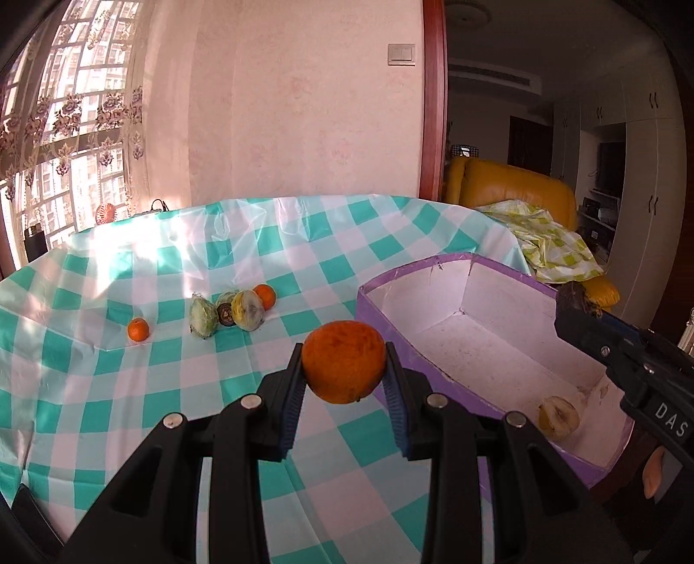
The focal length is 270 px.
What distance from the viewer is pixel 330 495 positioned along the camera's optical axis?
0.186 metres

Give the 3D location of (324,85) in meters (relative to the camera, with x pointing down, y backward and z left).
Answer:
(-0.685, -0.730, 0.072)

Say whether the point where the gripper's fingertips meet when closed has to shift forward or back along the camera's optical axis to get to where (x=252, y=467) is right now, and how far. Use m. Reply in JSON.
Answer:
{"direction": "back", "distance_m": 0.076}

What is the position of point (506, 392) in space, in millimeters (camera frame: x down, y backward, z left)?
(141, -286, -212)

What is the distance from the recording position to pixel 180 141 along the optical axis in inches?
29.50

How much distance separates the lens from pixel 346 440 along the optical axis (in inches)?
9.52

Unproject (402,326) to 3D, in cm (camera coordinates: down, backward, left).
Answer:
(5.8, -37.4, -8.2)

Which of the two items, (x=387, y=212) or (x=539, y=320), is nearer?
(x=539, y=320)

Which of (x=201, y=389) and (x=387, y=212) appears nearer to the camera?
(x=201, y=389)

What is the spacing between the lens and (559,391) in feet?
0.891

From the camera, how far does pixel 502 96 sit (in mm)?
3021

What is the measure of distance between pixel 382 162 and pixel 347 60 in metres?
0.396

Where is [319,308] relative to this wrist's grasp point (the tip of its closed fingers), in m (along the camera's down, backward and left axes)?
(0.005, -0.328, 0.046)

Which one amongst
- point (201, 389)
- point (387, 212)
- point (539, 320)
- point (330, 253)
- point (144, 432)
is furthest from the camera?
point (387, 212)

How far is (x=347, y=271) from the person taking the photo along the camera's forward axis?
53.5 centimetres

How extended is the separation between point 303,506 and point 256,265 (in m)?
0.443

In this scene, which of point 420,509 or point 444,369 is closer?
point 420,509

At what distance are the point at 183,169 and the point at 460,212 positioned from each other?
0.935 m

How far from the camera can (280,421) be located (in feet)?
0.235

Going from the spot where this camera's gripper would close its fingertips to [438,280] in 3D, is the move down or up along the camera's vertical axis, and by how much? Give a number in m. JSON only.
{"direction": "up", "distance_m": 0.042}

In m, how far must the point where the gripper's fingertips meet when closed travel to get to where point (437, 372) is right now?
0.089

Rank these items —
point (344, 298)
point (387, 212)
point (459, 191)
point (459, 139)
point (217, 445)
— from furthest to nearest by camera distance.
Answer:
1. point (459, 139)
2. point (459, 191)
3. point (387, 212)
4. point (344, 298)
5. point (217, 445)

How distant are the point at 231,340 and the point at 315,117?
792 mm

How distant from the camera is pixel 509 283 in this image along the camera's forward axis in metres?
0.358

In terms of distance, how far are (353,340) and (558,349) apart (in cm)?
37.7

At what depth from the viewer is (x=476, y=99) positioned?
3.221 meters

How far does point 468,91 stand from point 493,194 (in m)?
3.605
